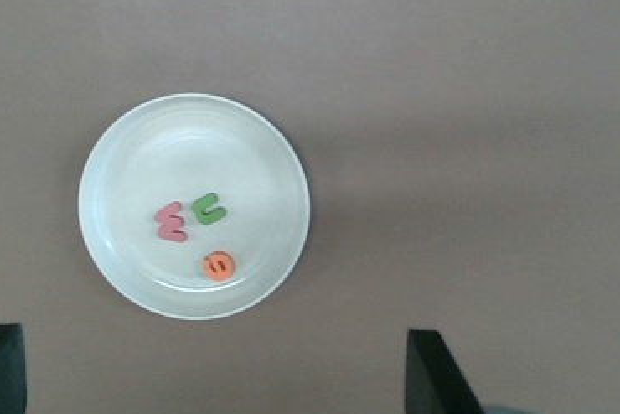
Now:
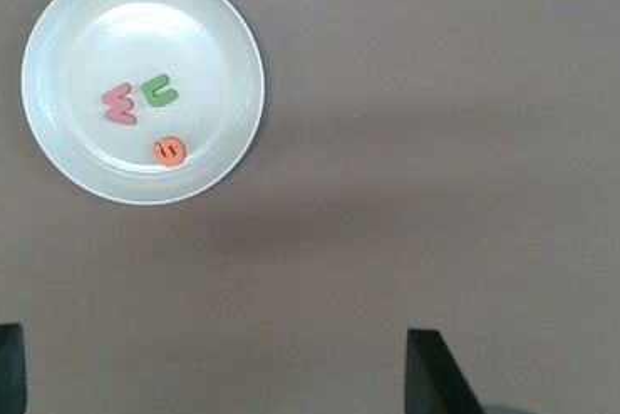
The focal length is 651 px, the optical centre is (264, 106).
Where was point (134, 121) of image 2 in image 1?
[185, 238]
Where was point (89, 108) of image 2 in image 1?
[142, 226]
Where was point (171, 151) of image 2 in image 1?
[221, 266]
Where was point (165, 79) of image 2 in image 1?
[213, 197]
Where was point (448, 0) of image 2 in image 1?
[484, 115]
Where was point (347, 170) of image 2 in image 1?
[391, 280]
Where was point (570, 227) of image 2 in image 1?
[616, 332]
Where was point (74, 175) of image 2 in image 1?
[129, 292]
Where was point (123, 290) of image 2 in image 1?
[176, 400]
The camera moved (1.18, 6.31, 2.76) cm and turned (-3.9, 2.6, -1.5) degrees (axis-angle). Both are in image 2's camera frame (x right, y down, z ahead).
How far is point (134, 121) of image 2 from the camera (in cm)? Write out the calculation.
Match in image 1: (185, 238)
Lens distortion: small
With the camera's turn undone = (185, 238) rotated by (3.9, -2.6, 1.5) degrees = (153, 191)
Disparity in y = 191 - 121 = 70 px
Pixels from centre = 191 - 106 = 85 px
Depth = (focal length * move down - pixels from centre * move ahead) / disparity = (651 * 6.31 - 85 * 2.76) / 70 = (4107.81 - 234.6) / 70 = 3873.21 / 70 = 55.3 cm
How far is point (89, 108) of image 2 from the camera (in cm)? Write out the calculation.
Match in image 1: (142, 226)
Lens distortion: small
With the camera's turn undone = (142, 226) rotated by (3.9, -2.6, 1.5) degrees = (110, 178)
Disparity in y = 178 - 108 = 70 px
Pixels from centre = 178 - 106 = 72 px
Depth = (focal length * move down - pixels from centre * move ahead) / disparity = (651 * 6.31 - 72 * 2.76) / 70 = (4107.81 - 198.72) / 70 = 3909.09 / 70 = 55.8 cm
